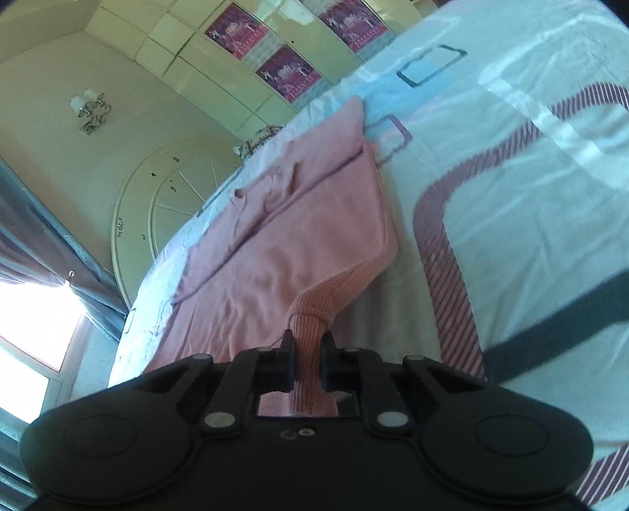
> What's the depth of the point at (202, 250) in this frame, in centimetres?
63.0 centimetres.
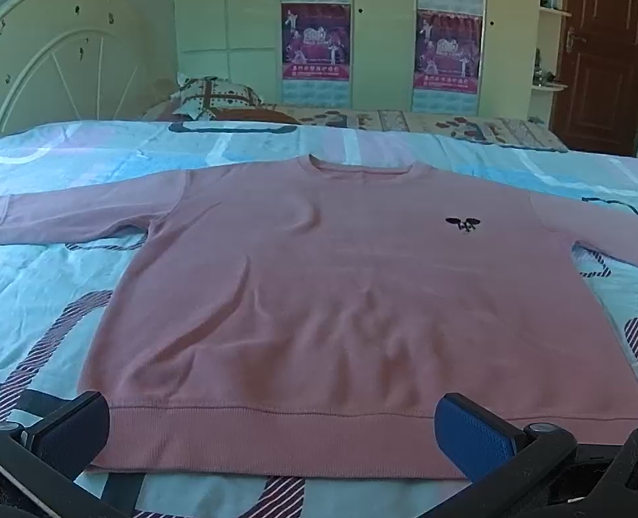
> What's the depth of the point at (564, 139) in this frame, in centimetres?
327.0 centimetres.
